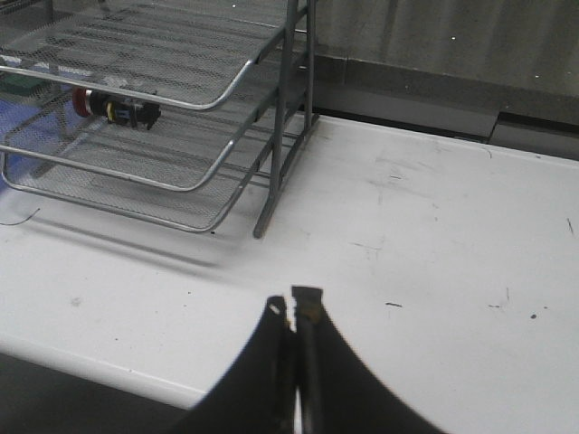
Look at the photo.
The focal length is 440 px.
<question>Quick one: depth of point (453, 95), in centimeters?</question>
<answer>61.8 centimeters.</answer>
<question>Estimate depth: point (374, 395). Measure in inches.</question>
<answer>It's roughly 2.8 inches from the lens.</answer>
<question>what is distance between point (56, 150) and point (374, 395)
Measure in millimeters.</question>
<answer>My estimate is 555 millimeters.</answer>
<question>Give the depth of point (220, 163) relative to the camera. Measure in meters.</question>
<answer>It's 0.377 meters away.</answer>
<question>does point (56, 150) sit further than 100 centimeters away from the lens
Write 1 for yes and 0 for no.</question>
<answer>0</answer>
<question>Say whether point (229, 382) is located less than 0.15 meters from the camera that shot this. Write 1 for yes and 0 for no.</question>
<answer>1</answer>
